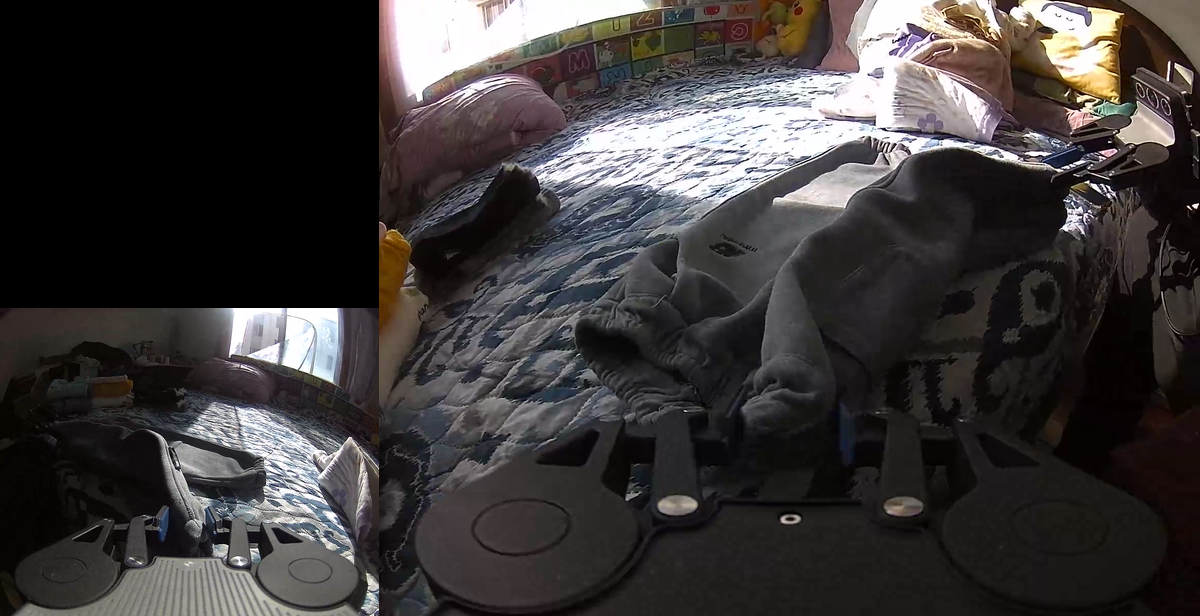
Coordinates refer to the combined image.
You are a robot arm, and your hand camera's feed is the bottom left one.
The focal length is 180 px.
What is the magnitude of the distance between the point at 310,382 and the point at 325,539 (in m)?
1.70

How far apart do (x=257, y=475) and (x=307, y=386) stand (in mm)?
1666

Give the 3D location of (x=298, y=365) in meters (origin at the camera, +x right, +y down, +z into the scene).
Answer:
(1.102, -1.010, 1.264)

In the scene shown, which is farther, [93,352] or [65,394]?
[93,352]

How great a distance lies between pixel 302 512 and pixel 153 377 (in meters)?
1.68

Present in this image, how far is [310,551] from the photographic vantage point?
53 mm

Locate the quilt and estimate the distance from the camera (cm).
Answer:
[284, 431], 71.2 cm

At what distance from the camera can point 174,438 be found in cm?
44.0

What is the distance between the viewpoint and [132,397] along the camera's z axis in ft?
2.42

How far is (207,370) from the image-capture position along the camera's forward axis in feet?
4.39

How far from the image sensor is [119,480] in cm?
27.0

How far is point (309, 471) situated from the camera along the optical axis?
0.42 meters

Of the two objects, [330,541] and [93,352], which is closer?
[330,541]

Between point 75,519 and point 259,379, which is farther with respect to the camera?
point 259,379

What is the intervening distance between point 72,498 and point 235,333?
224.5 centimetres

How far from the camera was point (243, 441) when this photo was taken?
1.715ft

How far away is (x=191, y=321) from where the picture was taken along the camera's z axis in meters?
1.78

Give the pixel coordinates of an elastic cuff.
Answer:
(256, 471)

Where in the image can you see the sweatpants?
(146, 452)

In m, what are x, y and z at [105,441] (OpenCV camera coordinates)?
(-0.135, -0.044, 0.269)
